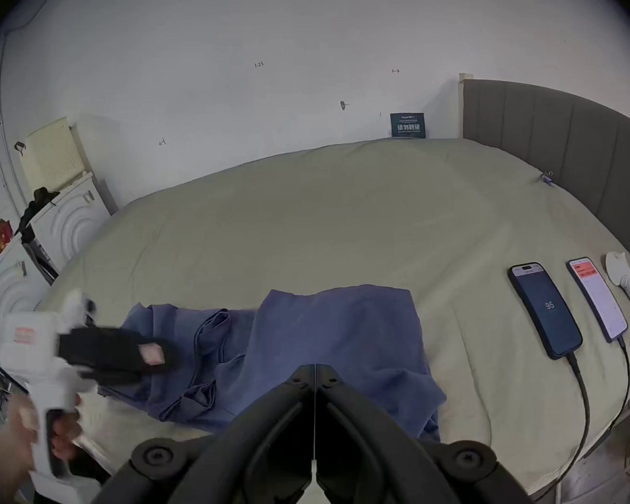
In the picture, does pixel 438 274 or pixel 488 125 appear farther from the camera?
pixel 488 125

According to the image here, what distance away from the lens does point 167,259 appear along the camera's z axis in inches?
16.92

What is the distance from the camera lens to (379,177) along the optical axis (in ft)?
1.769

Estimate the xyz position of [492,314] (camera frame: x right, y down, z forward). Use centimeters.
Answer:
(21.3, 7.1, 20.7)

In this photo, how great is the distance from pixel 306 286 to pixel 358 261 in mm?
82

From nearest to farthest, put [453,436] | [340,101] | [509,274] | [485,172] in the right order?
1. [453,436]
2. [509,274]
3. [485,172]
4. [340,101]

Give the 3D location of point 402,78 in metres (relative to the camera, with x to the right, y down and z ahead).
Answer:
(0.403, -0.820, 0.802)

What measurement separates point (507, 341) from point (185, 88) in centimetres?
140.6

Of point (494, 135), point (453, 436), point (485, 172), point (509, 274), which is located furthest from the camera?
point (494, 135)

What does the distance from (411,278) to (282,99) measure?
3.295 ft

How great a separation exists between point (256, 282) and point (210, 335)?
0.115m

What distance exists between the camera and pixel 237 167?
1014 mm

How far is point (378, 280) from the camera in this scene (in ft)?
0.925

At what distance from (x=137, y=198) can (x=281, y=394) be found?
1651 mm

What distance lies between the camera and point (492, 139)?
2.044 ft

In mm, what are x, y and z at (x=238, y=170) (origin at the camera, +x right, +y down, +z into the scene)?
(-342, -368, 935)

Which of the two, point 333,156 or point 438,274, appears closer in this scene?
point 438,274

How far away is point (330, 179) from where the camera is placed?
58.7 cm

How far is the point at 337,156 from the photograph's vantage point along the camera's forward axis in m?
0.772

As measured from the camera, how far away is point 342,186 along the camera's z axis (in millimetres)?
530

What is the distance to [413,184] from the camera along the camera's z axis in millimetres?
477

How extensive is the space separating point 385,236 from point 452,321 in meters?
0.172

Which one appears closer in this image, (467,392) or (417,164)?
(467,392)
